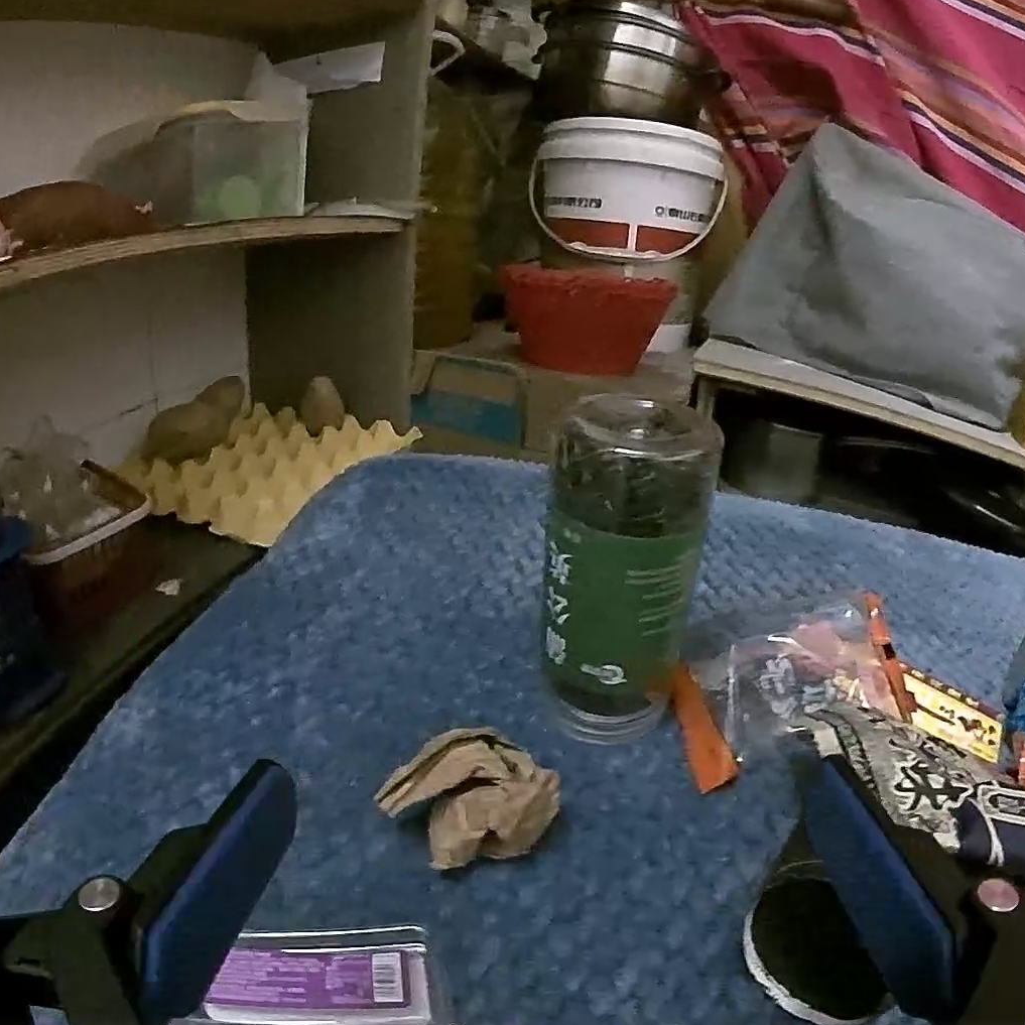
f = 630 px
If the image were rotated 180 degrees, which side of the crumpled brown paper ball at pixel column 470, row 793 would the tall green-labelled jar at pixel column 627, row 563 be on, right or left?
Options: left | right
left
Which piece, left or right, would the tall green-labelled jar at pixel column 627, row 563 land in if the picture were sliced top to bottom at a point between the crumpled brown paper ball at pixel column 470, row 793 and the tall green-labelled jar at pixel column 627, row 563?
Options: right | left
right
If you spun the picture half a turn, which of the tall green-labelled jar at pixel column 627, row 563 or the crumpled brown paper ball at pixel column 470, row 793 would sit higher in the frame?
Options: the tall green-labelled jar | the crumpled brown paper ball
the crumpled brown paper ball
